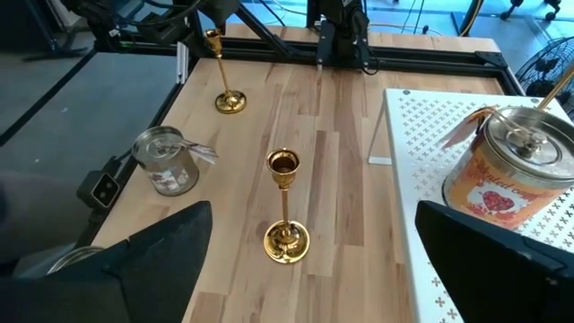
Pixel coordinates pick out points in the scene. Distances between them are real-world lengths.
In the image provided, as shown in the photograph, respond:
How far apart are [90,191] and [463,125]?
19.26 inches

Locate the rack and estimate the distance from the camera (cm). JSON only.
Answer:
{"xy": [421, 179], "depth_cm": 31.0}

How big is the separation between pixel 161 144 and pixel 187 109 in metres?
0.197

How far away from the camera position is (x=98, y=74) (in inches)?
83.79

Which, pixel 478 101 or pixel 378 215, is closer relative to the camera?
pixel 478 101

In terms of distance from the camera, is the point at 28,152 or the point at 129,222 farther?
the point at 28,152

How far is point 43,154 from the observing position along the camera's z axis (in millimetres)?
1640

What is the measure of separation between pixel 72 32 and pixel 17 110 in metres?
1.009

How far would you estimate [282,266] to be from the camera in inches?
16.11

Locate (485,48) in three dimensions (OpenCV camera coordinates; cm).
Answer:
(50.2, -29.2, 74.7)

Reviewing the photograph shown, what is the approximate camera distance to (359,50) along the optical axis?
68.6 centimetres

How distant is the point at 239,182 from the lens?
0.500m

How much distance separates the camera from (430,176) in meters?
0.314

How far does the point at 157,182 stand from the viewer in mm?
452

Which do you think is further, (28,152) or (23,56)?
(23,56)

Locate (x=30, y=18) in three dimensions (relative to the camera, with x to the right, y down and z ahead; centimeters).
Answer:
(-192.7, -104.9, 211.3)

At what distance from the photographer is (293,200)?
476 millimetres

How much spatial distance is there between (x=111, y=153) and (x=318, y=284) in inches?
65.15
